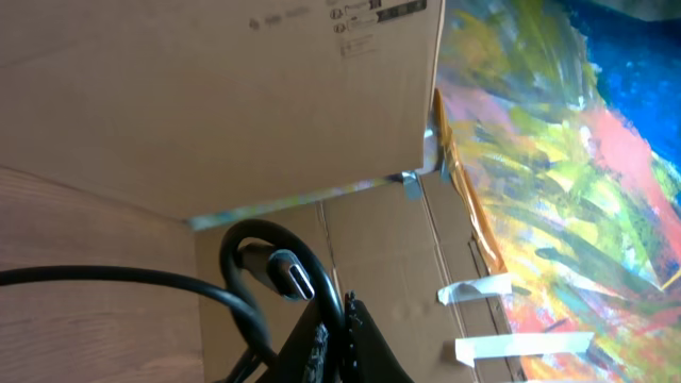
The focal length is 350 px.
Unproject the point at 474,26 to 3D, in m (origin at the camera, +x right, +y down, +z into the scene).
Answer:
(0.442, -0.554, 1.147)

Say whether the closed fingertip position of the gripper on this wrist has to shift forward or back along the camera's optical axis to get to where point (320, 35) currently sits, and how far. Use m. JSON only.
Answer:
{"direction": "forward", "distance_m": 0.363}

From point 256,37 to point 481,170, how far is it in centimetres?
78.0

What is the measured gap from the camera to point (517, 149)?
1.007 m

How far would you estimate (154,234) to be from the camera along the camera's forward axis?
0.930 m

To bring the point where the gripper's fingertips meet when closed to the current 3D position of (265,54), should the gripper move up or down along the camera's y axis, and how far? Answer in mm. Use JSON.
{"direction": "up", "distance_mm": 222}

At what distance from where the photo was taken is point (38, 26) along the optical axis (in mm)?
369

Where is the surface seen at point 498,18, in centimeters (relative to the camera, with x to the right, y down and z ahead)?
(52.0, -57.5, 113.7)

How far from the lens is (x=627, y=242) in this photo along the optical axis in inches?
35.15

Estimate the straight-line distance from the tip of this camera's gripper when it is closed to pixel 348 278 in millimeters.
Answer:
923

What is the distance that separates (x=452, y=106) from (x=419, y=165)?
26.2cm

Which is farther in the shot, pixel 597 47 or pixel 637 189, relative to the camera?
pixel 597 47

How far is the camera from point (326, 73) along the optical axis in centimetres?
53.2

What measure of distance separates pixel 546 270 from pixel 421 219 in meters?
0.347

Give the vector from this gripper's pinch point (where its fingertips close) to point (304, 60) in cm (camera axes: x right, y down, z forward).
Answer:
(-5.2, -22.3, 40.0)

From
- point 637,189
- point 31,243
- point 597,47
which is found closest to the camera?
point 31,243

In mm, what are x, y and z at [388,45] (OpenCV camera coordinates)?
(68, -212, 498)

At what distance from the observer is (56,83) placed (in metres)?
0.448

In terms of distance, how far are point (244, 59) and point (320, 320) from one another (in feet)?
1.523

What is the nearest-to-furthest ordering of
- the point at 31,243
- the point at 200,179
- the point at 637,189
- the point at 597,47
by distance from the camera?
the point at 31,243
the point at 200,179
the point at 637,189
the point at 597,47

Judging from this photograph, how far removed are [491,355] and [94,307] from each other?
0.920 metres

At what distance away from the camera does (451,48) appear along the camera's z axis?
1139mm

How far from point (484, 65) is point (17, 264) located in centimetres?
124.8

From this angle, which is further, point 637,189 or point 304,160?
point 637,189

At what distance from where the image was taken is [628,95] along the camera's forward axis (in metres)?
0.994

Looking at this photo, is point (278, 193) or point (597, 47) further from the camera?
point (597, 47)

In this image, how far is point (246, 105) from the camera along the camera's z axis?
1.870 feet
